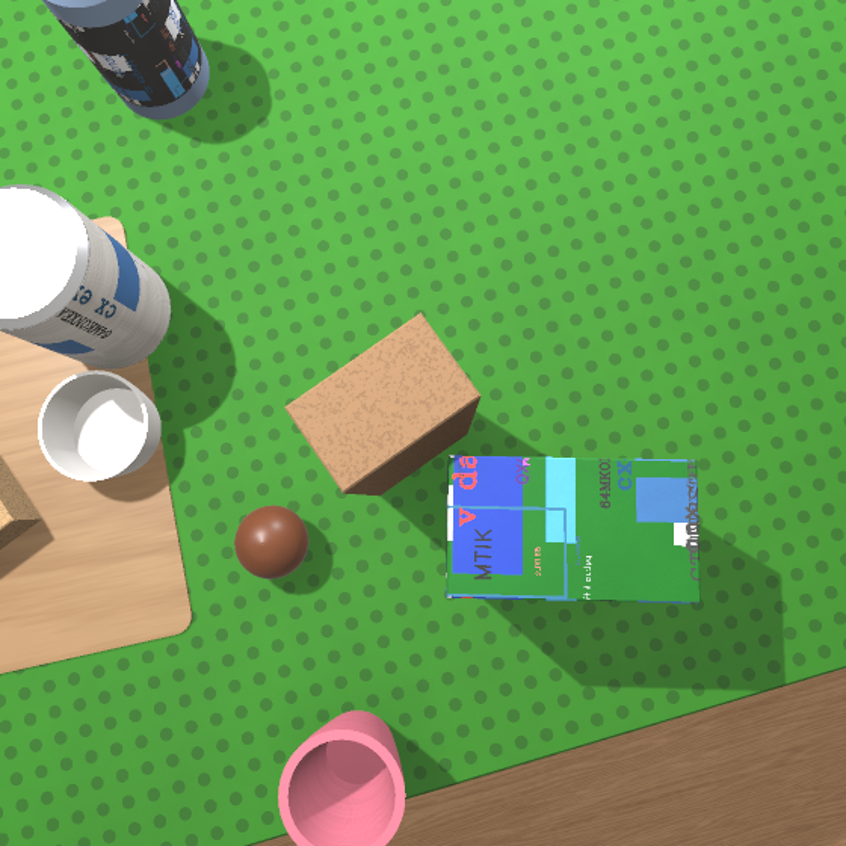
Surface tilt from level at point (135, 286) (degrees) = 90
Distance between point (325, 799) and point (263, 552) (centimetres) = 14.2
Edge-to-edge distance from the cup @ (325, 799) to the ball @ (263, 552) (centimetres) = 8.4
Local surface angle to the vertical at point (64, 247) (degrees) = 90
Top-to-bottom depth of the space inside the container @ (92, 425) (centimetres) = 2.8
